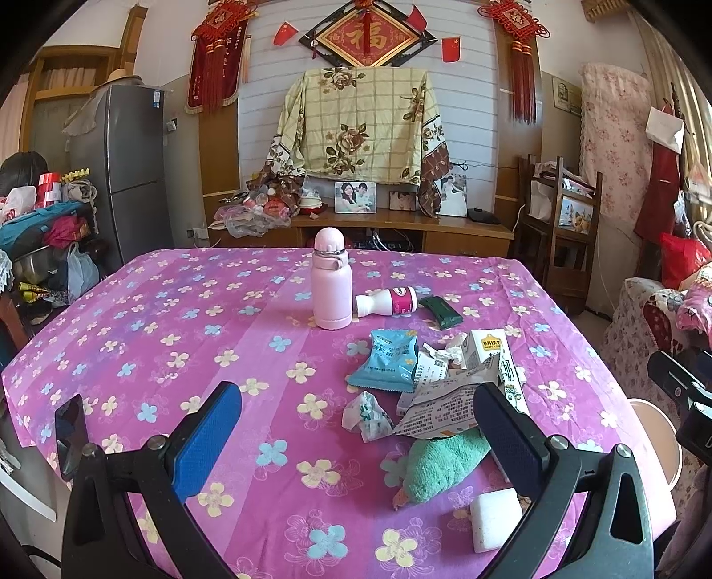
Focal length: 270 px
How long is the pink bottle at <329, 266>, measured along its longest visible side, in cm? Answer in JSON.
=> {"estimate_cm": 17.0}
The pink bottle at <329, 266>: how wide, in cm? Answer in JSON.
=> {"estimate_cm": 6.5}
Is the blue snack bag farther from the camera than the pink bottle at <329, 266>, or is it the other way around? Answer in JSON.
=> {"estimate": "pink bottle"}
